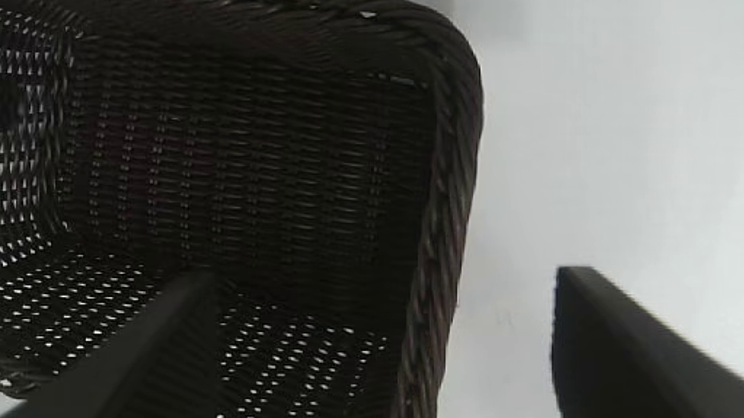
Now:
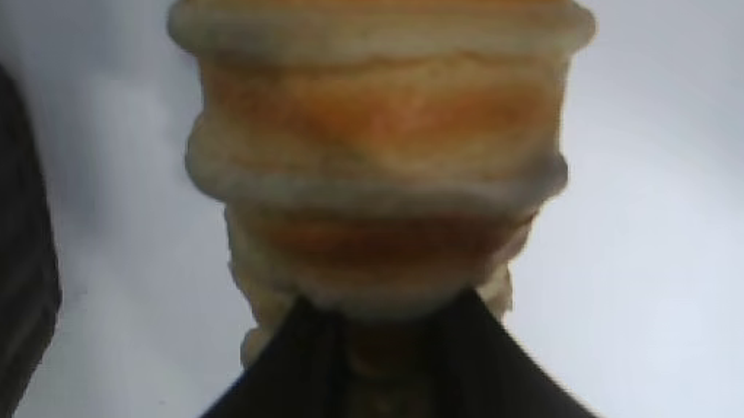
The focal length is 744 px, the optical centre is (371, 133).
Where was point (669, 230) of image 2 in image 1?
out of view
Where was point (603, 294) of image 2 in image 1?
out of view
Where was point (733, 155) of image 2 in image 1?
out of view
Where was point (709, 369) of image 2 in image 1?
out of view
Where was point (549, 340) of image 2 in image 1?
out of view
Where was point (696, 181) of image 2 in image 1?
out of view
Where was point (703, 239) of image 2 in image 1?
out of view
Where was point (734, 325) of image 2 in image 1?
out of view
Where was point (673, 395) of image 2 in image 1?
out of view
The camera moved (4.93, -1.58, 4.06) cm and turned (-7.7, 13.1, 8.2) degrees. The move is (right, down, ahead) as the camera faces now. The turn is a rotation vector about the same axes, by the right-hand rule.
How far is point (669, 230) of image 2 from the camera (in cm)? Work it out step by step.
Same point in image 1: out of view, so can't triangulate
Depth by eye ≈ 19.6 cm
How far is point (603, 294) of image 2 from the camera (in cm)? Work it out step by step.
Same point in image 1: out of view, so can't triangulate
Depth by eye ≈ 20.1 cm
